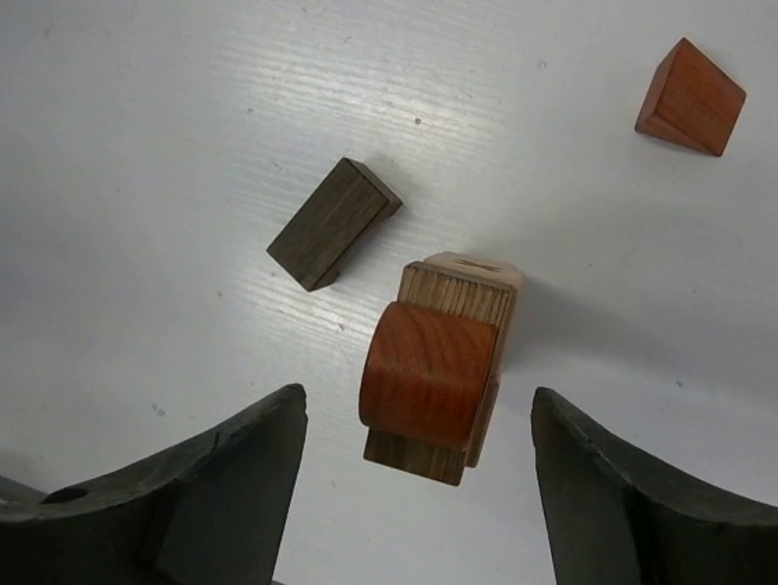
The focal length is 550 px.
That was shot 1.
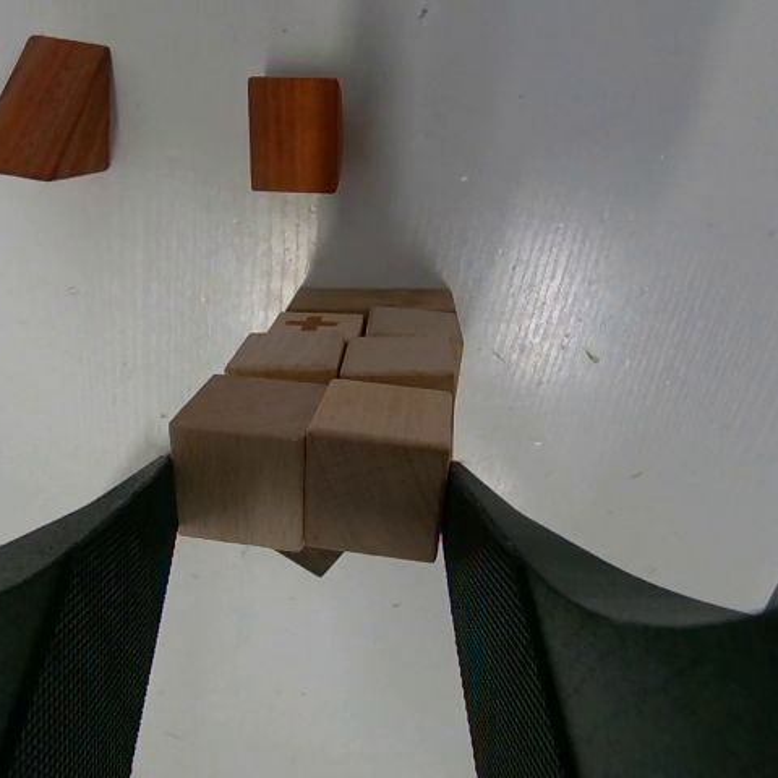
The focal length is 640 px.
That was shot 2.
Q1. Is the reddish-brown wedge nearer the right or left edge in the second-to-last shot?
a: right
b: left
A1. a

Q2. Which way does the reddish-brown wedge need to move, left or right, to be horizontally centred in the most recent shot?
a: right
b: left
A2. a

